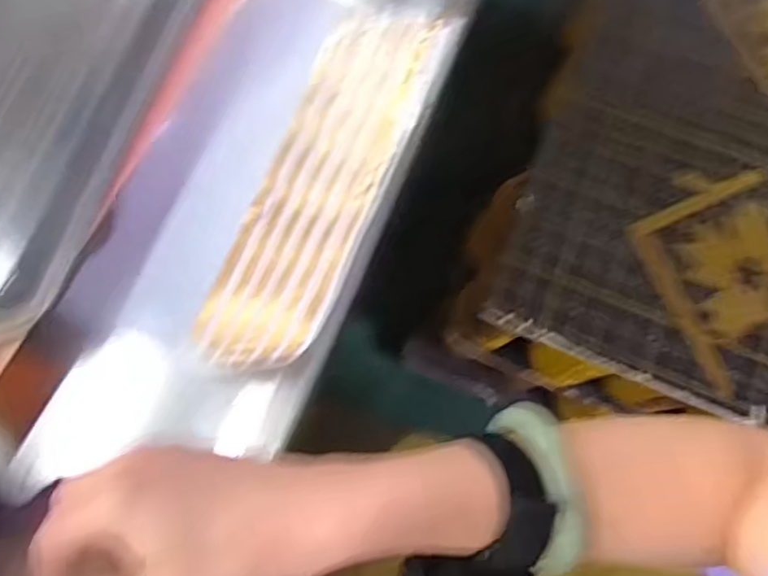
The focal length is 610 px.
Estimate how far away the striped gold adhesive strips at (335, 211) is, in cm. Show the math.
Endpoints: (402, 15), (237, 368)
Actual span ≈ 27.7 cm
Span in the image = √((402 − 237)² + (368 − 15)²) = 390 px
Distance = focal length × actual span / span in the image = 610 × 27.7 / 390 = 43.3 cm
